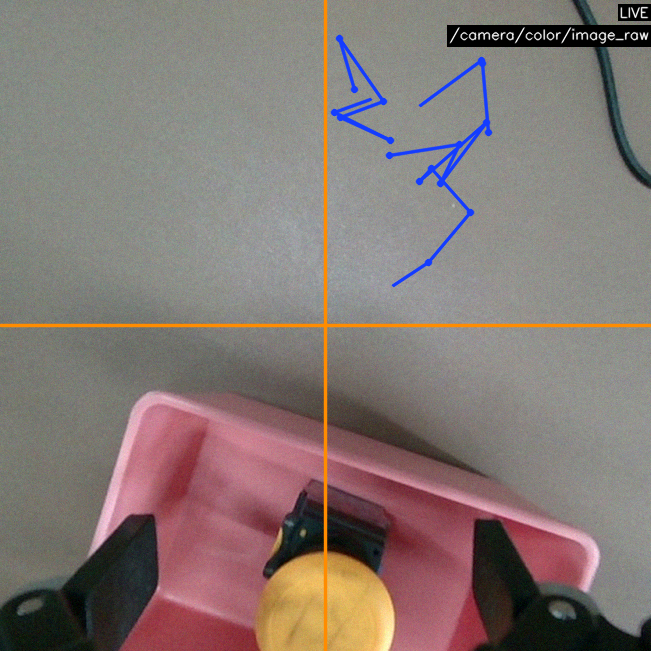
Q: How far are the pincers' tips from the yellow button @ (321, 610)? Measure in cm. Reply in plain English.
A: The separation between the fingertips and the yellow button @ (321, 610) measures 2.3 cm.
